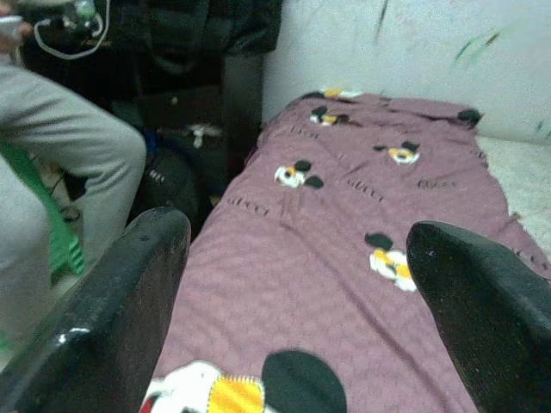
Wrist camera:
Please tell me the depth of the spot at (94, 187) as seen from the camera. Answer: 90.9 cm
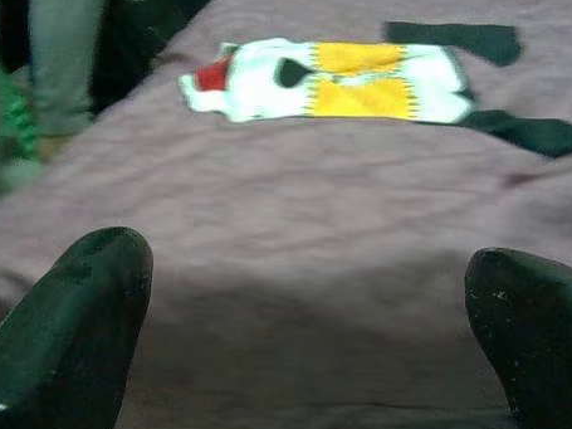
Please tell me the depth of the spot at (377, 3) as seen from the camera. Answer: 48.2 cm
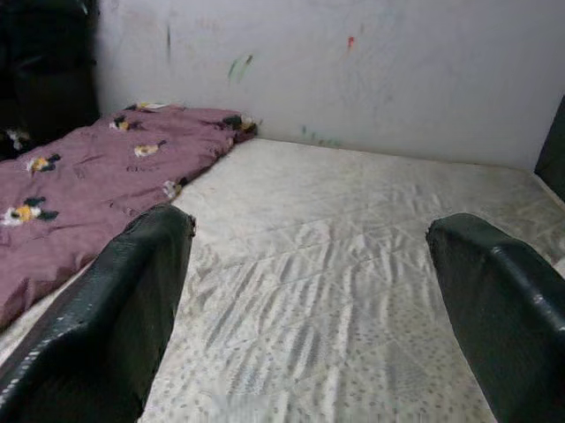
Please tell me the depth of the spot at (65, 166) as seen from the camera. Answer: 113.6 cm
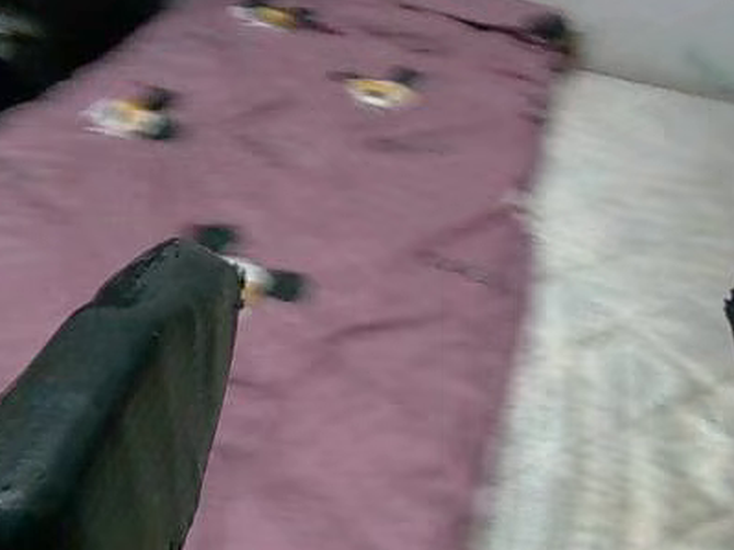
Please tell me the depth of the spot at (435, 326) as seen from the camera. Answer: 65.9 cm
